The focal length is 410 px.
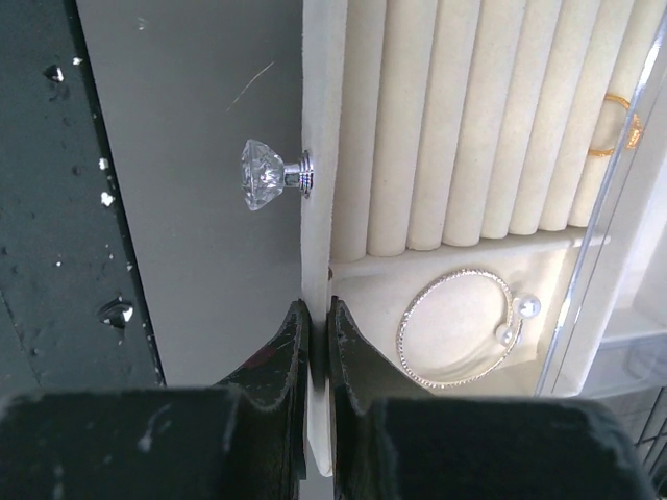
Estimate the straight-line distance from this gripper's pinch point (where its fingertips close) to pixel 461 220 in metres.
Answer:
0.08

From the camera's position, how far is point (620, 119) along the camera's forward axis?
0.18 metres

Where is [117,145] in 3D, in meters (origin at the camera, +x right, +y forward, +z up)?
(-0.102, 0.192, 0.051)

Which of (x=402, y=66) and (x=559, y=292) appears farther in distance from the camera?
(x=559, y=292)

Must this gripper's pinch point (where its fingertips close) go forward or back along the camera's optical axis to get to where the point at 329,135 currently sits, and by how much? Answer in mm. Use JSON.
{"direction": "back", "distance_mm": 42}

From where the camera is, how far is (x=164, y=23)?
17.7cm

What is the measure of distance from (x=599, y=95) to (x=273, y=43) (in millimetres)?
149

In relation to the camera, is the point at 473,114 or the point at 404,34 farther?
the point at 473,114

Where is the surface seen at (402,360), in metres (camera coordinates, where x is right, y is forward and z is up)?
(0.037, 0.215, -0.057)

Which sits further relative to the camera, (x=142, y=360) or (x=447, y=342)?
(x=142, y=360)

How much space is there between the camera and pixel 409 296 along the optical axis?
20.0cm

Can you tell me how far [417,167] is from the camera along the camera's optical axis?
174 millimetres

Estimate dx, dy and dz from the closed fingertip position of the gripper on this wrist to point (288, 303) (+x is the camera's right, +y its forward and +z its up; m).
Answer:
(-0.024, 0.104, -0.011)

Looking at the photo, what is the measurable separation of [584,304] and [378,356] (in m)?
0.18

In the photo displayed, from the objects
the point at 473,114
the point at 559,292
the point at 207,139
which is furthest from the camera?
the point at 559,292

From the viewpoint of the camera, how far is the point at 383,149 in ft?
0.55

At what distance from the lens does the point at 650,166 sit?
184 millimetres

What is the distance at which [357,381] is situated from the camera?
78mm

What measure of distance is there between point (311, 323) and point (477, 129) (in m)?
0.11

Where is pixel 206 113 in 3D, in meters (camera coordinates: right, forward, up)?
(-0.061, 0.196, 0.068)

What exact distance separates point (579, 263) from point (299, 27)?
182 mm

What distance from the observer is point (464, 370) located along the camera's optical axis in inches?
9.09

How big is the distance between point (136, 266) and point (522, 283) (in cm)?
20.7

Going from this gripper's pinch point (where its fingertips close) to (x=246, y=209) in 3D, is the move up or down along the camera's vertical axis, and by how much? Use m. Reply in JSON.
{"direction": "up", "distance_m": 0.044}

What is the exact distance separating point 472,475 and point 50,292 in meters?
0.24

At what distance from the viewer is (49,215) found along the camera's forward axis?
195 millimetres

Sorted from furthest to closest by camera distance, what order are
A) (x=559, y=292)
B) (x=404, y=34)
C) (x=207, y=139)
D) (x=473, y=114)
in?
(x=559, y=292)
(x=207, y=139)
(x=473, y=114)
(x=404, y=34)
